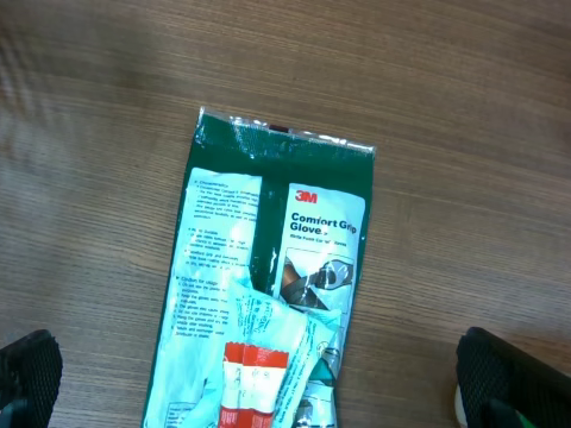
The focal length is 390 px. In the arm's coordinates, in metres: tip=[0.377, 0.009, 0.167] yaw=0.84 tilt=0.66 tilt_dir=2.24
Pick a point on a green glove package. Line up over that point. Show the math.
Green glove package: pixel (269, 245)
Going straight down, the gripper lands at: (231, 315)
Gap right in the picture ≈ 0.027 m
Gap up in the picture ≈ 0.045 m
Picture right, in the arm's axes = (cos(yaw), sin(yaw)) = (cos(0.84), sin(0.84)) = (0.667, 0.745)
Picture up, in the arm's axes = (-sin(yaw), cos(yaw)) = (-0.745, 0.667)
Move = gap right * picture right + gap up * picture up = 0.027 * (0.667, 0.745) + 0.045 * (-0.745, 0.667) = (-0.016, 0.050) m
Goal = tip + move = (0.377, 0.009) + (-0.016, 0.050) = (0.361, 0.059) m
Distance to move = sqrt((-0.016)^2 + 0.050^2) = 0.052 m
Lined up to begin with (within 0.02 m)? 0.052 >= 0.02, so no
